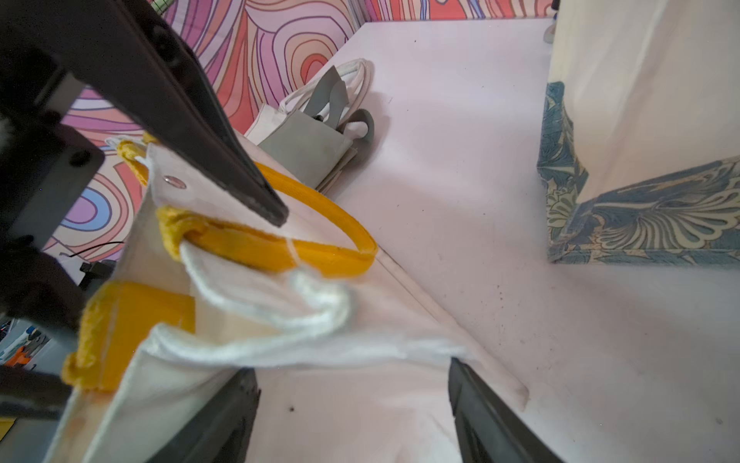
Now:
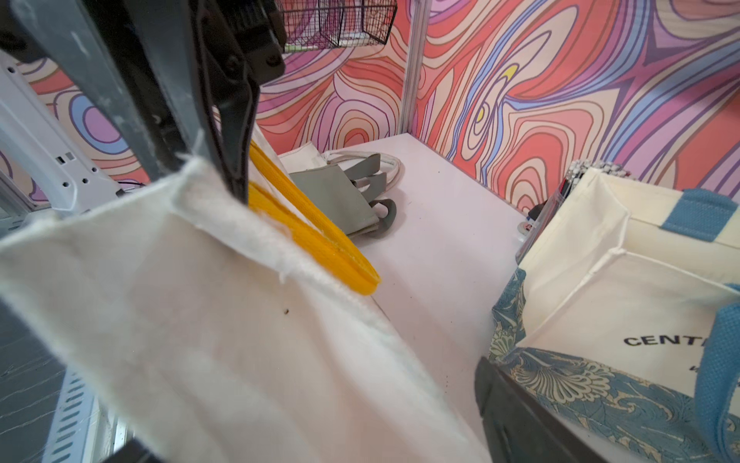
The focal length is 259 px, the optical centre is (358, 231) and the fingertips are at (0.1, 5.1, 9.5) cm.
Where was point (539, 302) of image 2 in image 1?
[592, 111]
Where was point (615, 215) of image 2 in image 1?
out of view
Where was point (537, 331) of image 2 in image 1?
[605, 158]
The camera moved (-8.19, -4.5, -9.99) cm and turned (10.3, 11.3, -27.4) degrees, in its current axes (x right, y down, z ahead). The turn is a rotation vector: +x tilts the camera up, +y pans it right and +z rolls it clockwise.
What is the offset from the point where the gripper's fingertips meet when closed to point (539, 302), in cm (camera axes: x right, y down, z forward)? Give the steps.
In image 1: (592, 111)
Lens distortion: small, but non-square pixels can throw off triangulation
Depth by eye ≈ 27.7 cm
Right of the camera ≈ 19.4 cm
Down from the camera ≈ 7.1 cm
Offset = (right, down, depth) − fingertips = (19.4, 7.1, 27.7) − (0.1, 5.1, 9.5) = (19.3, 2.0, 18.2) cm
Between the fingers? no
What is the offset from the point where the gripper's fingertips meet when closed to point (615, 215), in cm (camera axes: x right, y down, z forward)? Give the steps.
In image 1: out of view, so can't triangulate
Depth by eye ≈ 21.8 cm
Right of the camera ≈ 21.8 cm
Down from the camera ≈ -1.3 cm
Offset = (right, down, depth) − fingertips = (21.8, -1.3, 21.8) − (0.1, 5.1, 9.5) = (21.7, -6.4, 12.3) cm
Between the fingers? no
